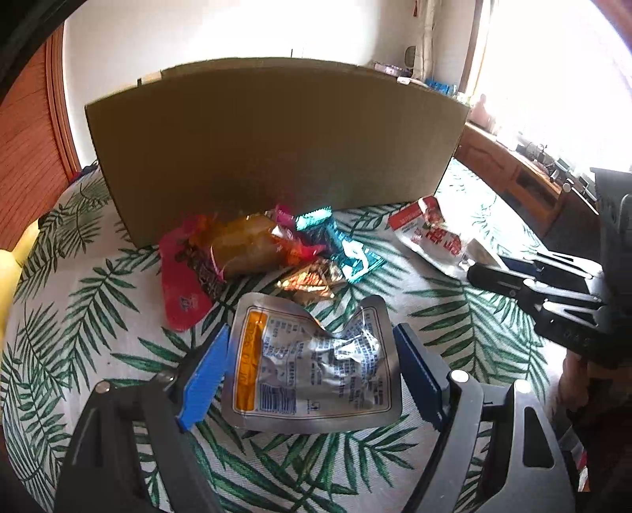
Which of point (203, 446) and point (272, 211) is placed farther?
point (272, 211)

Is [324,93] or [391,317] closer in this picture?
[324,93]

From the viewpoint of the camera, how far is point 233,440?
0.293 feet

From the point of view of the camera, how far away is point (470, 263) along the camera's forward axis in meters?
0.160

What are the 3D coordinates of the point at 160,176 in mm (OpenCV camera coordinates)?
(-97, -54, 123)

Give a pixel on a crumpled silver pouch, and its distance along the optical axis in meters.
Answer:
(316, 363), 0.094 meters

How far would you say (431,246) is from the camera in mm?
186

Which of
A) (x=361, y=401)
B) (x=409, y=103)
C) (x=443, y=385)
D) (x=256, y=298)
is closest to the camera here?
(x=443, y=385)

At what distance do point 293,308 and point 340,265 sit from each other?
0.190ft

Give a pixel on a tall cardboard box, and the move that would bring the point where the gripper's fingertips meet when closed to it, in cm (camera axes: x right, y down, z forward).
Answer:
[277,142], offset (-2.3, -11.0, 0.9)

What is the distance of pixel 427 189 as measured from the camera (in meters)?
0.233

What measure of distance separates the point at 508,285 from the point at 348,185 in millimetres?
145

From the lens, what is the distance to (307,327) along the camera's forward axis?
10.6cm

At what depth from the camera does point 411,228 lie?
198mm

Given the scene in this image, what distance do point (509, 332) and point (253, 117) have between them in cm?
24.4

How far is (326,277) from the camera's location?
0.453 ft

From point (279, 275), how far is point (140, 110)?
0.136m

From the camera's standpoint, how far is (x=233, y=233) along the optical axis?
13.4 cm

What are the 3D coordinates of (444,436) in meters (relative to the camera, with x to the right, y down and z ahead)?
(0.036, 0.049, 0.047)

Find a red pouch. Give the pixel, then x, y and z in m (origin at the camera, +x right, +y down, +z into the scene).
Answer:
[180,284], at (-0.086, 0.015, 0.138)
